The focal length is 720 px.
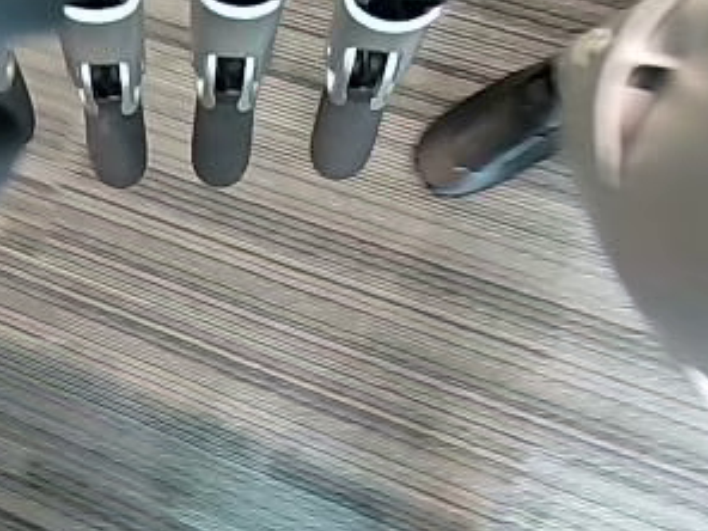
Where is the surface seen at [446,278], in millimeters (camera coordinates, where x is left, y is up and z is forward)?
(-70, -12, 610)

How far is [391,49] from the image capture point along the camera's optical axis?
14.1 centimetres

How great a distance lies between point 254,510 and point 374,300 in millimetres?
211

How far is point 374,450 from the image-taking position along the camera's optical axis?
61.3 centimetres

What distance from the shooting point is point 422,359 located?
2.007ft

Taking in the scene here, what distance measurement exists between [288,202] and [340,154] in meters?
0.43

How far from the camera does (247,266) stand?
61.6 cm

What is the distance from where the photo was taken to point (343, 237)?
61.2cm

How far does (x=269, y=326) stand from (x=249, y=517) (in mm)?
171

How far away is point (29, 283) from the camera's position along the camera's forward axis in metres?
0.62

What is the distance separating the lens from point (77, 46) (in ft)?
0.44

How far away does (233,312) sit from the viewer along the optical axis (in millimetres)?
616

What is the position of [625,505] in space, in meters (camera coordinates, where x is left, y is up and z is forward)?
(-0.206, -0.189, 0.611)

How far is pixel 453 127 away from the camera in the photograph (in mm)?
586

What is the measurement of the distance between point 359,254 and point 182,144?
0.18 m

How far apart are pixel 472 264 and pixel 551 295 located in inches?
2.46

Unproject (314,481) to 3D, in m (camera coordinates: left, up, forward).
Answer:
(0.032, -0.186, 0.615)

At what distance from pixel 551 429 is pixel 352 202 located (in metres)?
0.24
